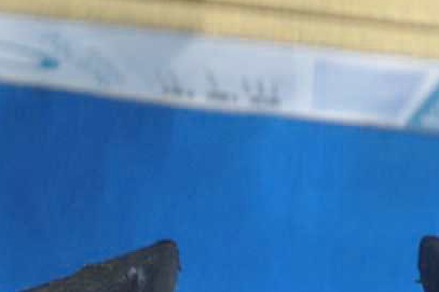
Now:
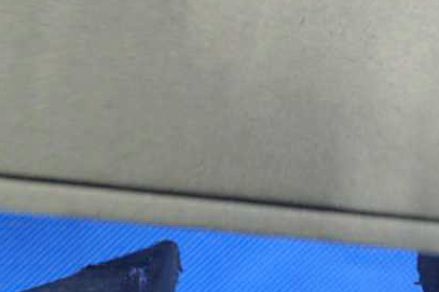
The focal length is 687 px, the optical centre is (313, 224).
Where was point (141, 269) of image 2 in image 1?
on the gripper
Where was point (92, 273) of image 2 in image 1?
on the gripper
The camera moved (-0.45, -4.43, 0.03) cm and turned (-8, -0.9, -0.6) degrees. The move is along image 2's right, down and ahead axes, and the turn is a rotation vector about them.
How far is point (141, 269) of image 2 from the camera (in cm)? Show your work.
Match in image 1: it moves with the camera, so can't triangulate
Depth ≈ 13.9 cm
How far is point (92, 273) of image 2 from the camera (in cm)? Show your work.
Match in image 1: it moves with the camera, so can't triangulate
Depth ≈ 13.4 cm
